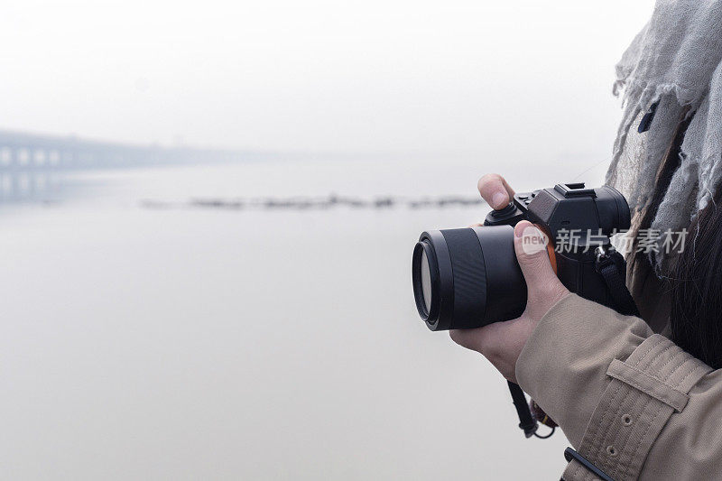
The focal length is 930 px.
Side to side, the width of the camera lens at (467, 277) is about 7.4 centimeters.
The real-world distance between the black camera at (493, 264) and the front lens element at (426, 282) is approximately 5.6 centimeters.
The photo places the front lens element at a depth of 66.3 centimeters.
